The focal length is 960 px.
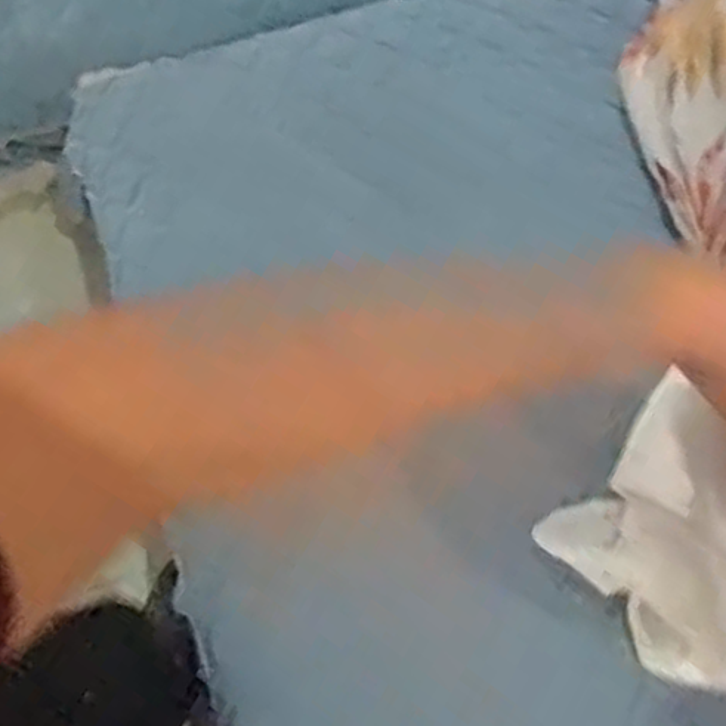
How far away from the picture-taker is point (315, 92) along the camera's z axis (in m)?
0.963

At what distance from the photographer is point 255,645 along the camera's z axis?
0.925m

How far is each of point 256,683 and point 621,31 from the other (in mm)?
725

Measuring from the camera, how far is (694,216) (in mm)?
874

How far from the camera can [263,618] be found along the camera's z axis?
92.3 centimetres

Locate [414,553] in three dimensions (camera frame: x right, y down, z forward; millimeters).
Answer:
(45, 166, 931)

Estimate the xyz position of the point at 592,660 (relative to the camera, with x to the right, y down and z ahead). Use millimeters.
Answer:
(195, 246, 904)

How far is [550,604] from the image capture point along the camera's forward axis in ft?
2.999

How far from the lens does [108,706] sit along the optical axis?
899 millimetres

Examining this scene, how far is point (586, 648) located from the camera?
905 mm

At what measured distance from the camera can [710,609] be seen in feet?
2.824

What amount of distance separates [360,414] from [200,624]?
649 mm

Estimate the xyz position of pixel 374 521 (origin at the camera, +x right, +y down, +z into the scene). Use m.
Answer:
(0.009, 0.138, 0.927)

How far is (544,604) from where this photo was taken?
91.5 cm
